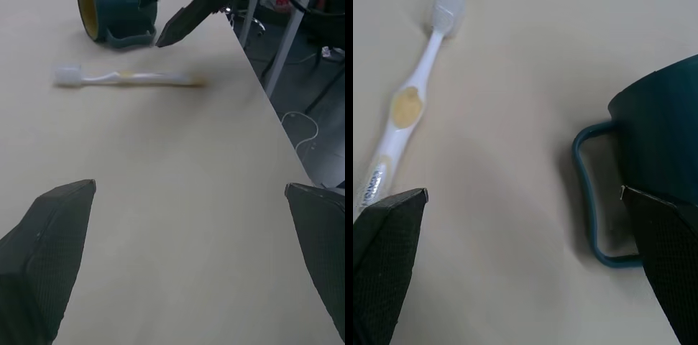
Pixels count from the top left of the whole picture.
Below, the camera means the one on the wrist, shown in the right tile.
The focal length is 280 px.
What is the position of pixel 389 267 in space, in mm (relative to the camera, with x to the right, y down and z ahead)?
(-33, 24, 68)

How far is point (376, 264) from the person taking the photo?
6.1 centimetres

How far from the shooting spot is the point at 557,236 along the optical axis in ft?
0.53

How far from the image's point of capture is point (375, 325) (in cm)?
6.1

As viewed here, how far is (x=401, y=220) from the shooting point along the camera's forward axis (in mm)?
76

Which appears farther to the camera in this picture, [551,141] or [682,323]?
[551,141]

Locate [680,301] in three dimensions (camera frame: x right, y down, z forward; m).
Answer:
(0.037, 0.031, 0.069)

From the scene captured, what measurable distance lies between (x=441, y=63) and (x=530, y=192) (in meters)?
0.10

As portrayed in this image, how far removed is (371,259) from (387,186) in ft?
0.30

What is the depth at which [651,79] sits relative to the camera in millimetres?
128

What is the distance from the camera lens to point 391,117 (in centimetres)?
15.1

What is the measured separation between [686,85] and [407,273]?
4.98 inches

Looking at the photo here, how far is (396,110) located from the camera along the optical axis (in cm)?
15.2

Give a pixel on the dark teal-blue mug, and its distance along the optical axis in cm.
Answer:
(691, 130), 11.7 cm

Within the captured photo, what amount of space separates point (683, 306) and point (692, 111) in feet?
0.27

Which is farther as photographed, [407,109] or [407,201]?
[407,109]

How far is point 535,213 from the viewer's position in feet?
0.53

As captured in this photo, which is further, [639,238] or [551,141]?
[551,141]
